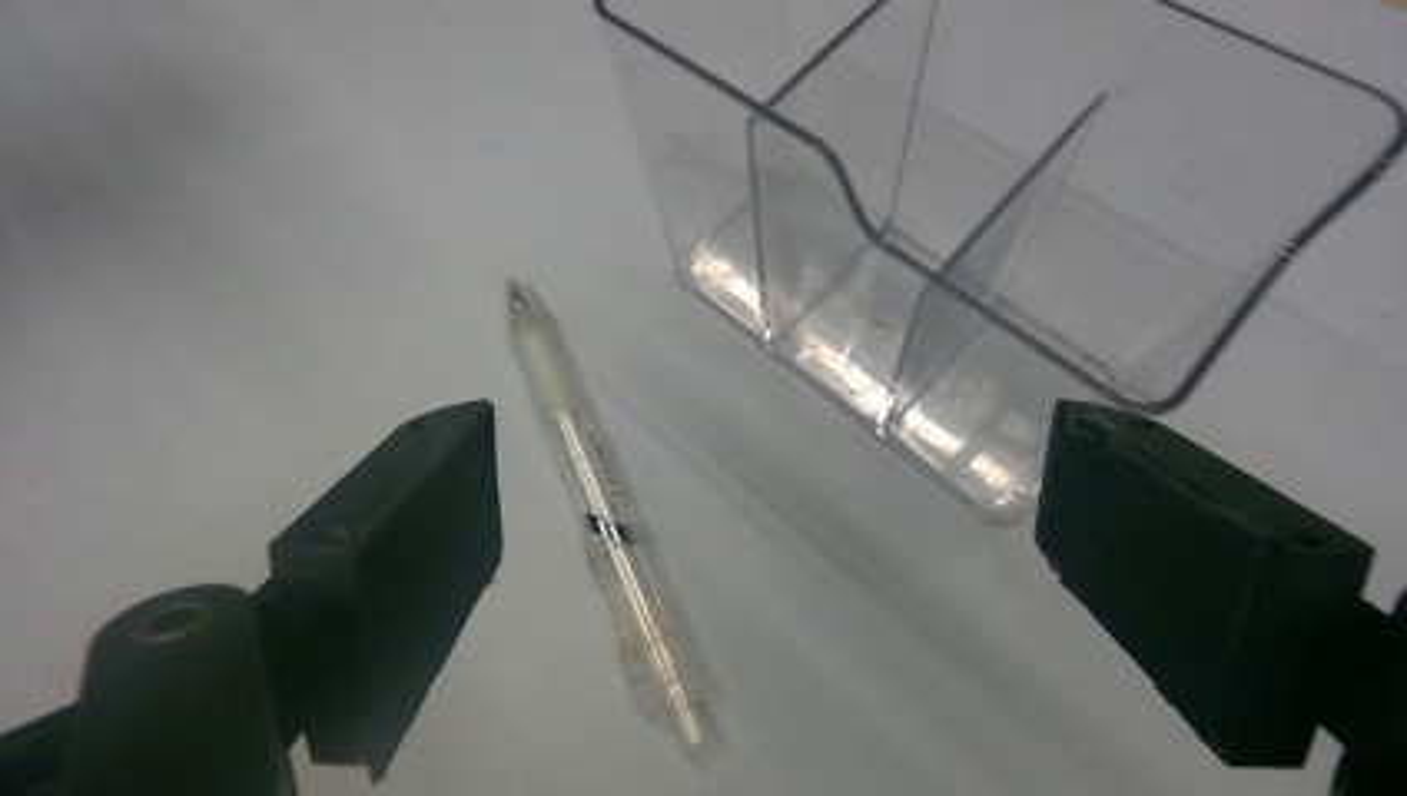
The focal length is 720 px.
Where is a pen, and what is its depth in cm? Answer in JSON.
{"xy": [652, 655], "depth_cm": 18.8}
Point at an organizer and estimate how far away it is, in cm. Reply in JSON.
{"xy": [1000, 190], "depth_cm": 22.7}
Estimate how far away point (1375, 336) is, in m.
0.193
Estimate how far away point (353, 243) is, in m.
0.253
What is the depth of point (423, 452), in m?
0.081
